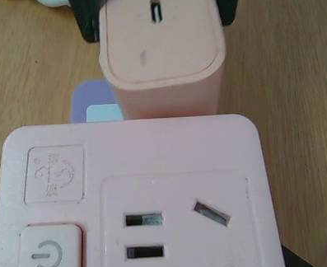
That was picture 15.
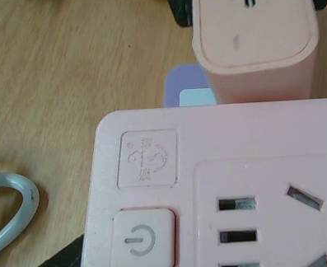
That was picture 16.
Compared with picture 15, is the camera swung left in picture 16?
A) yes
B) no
A)
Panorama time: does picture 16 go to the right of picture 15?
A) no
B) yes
A)
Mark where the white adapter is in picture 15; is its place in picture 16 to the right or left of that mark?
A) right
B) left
A)
